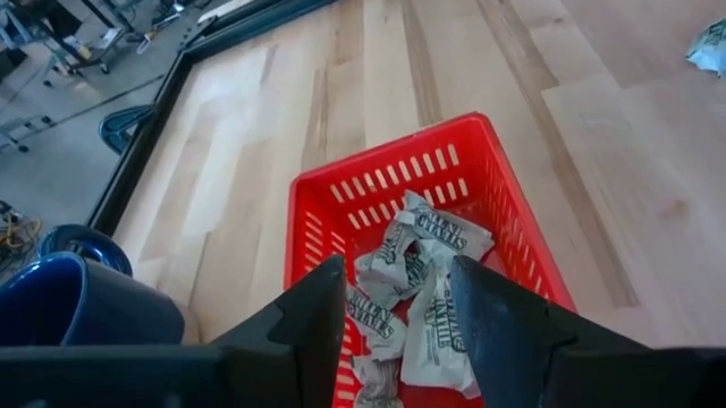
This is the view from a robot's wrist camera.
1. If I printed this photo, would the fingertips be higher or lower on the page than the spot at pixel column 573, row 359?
higher
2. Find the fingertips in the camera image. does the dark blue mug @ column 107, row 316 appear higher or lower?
lower
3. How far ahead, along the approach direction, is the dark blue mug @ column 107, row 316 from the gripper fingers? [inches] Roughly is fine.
2 in
